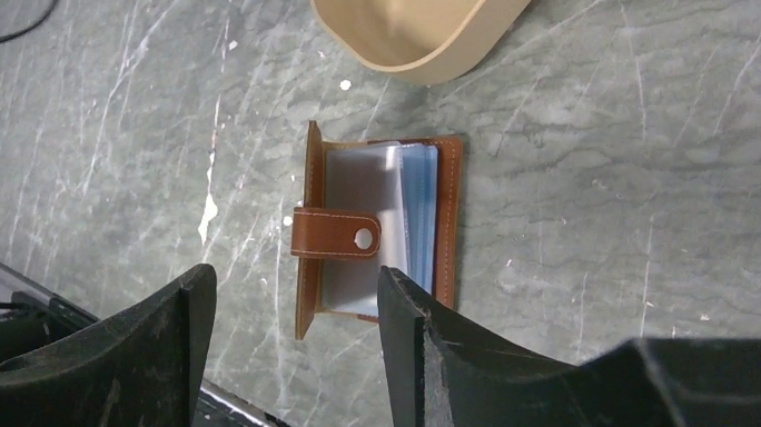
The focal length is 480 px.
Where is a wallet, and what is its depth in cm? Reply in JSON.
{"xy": [376, 214], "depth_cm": 25.4}
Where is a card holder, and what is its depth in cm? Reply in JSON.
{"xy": [327, 227], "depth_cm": 23.4}
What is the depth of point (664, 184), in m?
0.196
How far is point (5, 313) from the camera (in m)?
0.520
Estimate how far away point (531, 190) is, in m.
0.228
